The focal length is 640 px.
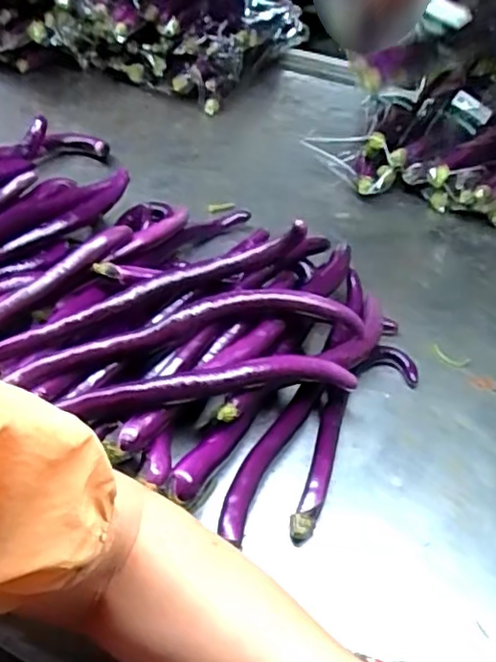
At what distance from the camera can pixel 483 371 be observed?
0.751m

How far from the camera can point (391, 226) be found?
0.980 meters

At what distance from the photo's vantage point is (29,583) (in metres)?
0.260

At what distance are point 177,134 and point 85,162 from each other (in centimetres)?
18.4

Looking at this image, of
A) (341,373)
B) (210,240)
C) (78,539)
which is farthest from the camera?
(210,240)

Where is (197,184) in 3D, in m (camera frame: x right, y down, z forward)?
(-0.078, -0.218, 0.990)

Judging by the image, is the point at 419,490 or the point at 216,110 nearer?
the point at 419,490

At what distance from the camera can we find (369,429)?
2.192 feet

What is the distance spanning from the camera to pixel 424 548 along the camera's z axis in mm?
575

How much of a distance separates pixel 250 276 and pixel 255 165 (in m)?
0.363

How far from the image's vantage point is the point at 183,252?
85.1cm

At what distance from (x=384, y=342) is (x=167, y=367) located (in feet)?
0.831

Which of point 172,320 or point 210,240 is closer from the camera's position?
point 172,320

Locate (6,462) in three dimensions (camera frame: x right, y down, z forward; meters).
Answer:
(-0.091, 0.049, 0.232)

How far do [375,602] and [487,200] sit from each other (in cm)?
59.3

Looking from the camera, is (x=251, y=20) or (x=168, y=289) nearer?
(x=168, y=289)

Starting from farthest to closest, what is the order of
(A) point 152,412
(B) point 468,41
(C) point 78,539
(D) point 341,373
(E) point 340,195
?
(B) point 468,41
(E) point 340,195
(D) point 341,373
(A) point 152,412
(C) point 78,539

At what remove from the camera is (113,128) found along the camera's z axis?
112.1 cm

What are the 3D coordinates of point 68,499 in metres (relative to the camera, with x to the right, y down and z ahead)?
(-0.077, 0.073, 0.267)

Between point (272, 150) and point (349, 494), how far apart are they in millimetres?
613

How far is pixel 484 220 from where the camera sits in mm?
948

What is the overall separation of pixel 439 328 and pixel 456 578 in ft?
1.046

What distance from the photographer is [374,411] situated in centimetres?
68.7
